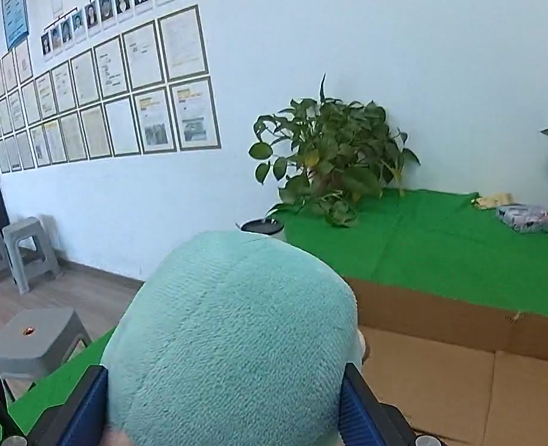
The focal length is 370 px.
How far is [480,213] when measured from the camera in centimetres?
98.1

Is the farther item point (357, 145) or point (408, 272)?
point (357, 145)

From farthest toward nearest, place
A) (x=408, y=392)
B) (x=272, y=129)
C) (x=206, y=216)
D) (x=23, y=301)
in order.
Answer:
1. (x=23, y=301)
2. (x=206, y=216)
3. (x=272, y=129)
4. (x=408, y=392)

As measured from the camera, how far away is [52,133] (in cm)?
216.8

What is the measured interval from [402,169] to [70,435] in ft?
4.340

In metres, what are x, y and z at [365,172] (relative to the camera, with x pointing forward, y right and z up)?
(1.049, 0.266, 0.150)

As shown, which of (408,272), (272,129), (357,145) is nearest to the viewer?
(408,272)

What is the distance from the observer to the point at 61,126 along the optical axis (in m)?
2.100

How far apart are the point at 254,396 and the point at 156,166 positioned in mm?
1856

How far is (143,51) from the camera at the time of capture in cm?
159.4

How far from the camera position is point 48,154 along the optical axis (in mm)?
2266

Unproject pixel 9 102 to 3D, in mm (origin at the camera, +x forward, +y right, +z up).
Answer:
(2329, -2078, 1081)

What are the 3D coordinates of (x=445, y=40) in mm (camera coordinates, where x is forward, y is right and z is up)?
(1027, 584, 617)

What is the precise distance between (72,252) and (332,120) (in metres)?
2.281

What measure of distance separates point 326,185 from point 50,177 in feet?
7.286

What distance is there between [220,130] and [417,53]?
879 millimetres

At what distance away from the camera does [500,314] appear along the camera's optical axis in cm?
45.6

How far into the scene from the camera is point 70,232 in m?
2.459

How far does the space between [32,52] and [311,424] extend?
2854mm

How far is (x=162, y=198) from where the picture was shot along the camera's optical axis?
6.126ft

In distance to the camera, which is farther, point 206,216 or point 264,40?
point 206,216

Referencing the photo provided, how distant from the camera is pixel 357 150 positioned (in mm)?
1085

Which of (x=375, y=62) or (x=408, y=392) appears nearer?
(x=408, y=392)
